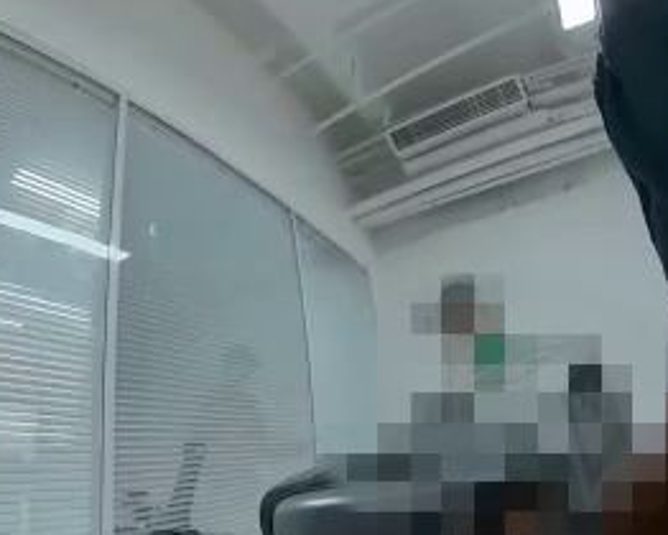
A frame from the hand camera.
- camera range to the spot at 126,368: 85 cm
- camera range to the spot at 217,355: 119 cm
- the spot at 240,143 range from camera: 182 cm
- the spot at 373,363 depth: 242 cm
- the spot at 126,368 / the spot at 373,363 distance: 178 cm
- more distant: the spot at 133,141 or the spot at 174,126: the spot at 174,126
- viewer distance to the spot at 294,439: 143 cm
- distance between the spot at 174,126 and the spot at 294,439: 131 cm
